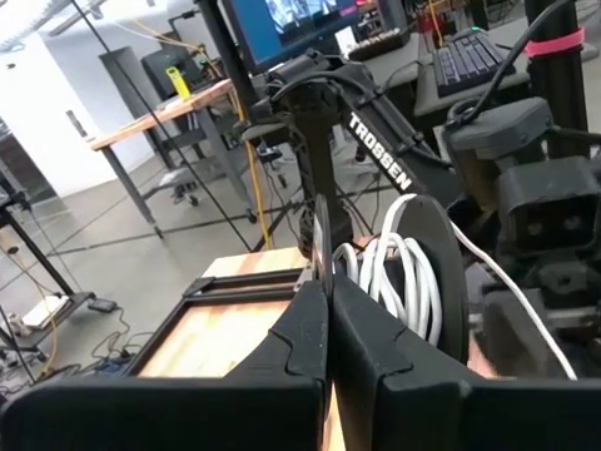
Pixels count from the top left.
(1) What's the distance to pixel [490, 65] from the camera position? Round it.
Solution: 3 feet
(2) What's the distance to pixel [95, 302] from the camera position? Round it.
Solution: 9 feet
(3) What's the distance to pixel [58, 194] from the camera position? Round it.
Solution: 18 feet
(4) What's the distance to pixel [55, 63] from the camera position? Round it.
Solution: 17 feet
(5) What's the distance to pixel [446, 46] from the camera position? Round it.
Solution: 4 feet
(6) What's the distance to pixel [180, 247] from the camera position? Round it.
Solution: 11 feet
